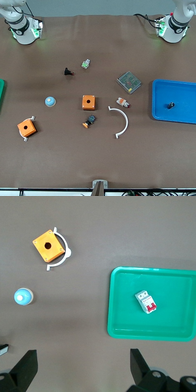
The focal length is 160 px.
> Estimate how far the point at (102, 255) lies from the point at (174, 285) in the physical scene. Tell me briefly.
Just about 29.2 centimetres.
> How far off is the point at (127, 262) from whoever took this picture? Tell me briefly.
Close to 57.9 centimetres.
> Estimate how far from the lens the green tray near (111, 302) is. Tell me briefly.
Around 56.9 centimetres.
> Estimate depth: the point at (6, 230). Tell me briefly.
The depth is 55.2 centimetres.
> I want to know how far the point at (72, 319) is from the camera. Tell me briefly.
Close to 60.1 centimetres.
